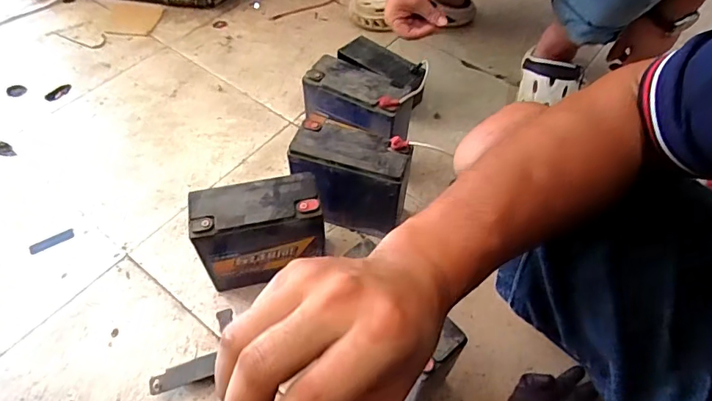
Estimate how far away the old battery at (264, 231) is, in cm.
72.6
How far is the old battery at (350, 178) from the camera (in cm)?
78.1
